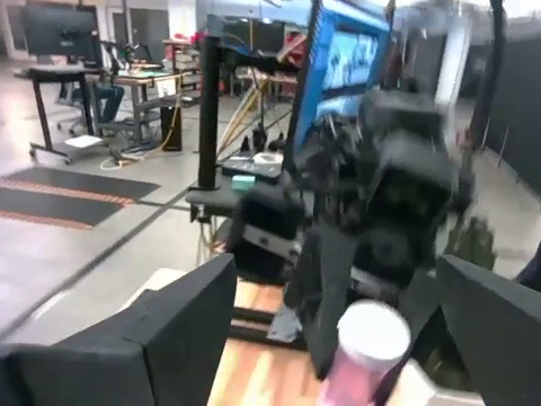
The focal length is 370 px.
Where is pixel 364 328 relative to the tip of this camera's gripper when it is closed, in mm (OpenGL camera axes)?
(15, -27, -27)

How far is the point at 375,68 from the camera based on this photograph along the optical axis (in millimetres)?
1199

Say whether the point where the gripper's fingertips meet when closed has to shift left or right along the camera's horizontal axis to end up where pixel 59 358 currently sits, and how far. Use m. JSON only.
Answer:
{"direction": "left", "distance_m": 0.044}

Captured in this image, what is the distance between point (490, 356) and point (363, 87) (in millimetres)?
1178

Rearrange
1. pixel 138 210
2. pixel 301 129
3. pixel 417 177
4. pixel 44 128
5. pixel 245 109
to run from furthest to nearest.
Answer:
pixel 44 128
pixel 138 210
pixel 245 109
pixel 301 129
pixel 417 177

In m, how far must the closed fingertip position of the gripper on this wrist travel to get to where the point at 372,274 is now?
0.12

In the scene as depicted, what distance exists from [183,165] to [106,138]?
103.5 centimetres

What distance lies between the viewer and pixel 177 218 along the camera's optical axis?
2984 mm

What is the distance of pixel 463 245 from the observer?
17.00 inches

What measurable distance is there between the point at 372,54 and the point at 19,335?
200.8 centimetres

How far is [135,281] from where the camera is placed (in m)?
2.24

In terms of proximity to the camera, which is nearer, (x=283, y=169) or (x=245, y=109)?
(x=283, y=169)

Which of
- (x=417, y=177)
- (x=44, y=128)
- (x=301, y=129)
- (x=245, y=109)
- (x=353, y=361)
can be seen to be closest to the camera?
(x=353, y=361)

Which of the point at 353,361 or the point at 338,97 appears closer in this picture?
the point at 353,361

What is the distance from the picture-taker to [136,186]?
3.55m

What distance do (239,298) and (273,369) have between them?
0.20 metres

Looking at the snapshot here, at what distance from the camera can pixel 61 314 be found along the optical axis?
1.98m

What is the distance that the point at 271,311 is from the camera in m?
0.77

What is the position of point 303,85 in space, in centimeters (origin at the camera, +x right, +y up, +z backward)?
(7.2, 25.1, -77.5)

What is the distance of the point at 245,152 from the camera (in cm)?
126.4

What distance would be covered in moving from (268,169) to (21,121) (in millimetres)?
5322

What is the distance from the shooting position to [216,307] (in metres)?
0.09

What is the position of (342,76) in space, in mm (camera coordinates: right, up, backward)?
(190, 334, -949)

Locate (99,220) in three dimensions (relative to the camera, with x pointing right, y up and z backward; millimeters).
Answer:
(-1299, -134, -2924)

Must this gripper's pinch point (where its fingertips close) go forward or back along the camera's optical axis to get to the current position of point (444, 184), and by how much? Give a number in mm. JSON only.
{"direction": "forward", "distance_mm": 84}

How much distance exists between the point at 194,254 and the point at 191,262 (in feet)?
0.31

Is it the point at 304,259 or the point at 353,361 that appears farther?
the point at 304,259
